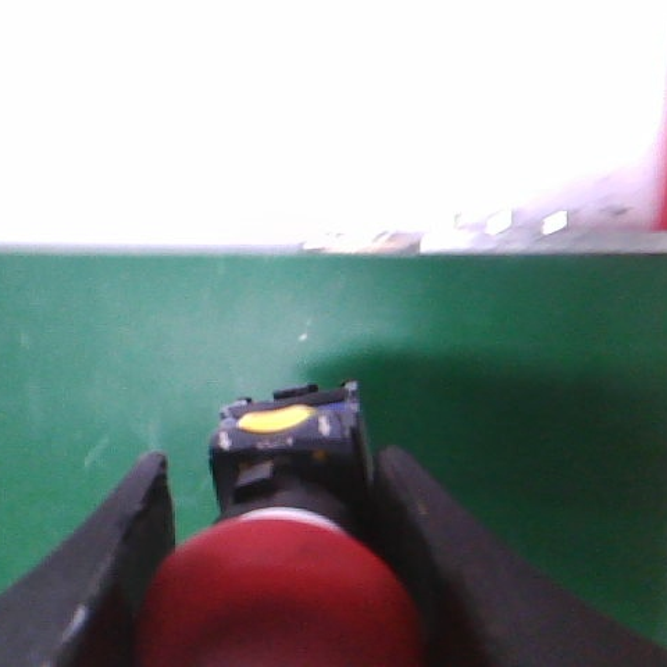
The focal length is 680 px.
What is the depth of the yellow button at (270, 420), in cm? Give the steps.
True span ≈ 1.3 cm
Endpoints: (238, 426), (314, 413)
Span in pixels = √((314 - 238)² + (426 - 413)²) = 77 px
Distance from the camera = focal length · true span / span in pixels = 680 · 1.3 / 77 = 11.5 cm
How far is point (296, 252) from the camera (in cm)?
19.0
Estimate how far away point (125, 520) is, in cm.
8.9
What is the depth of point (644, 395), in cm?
17.5
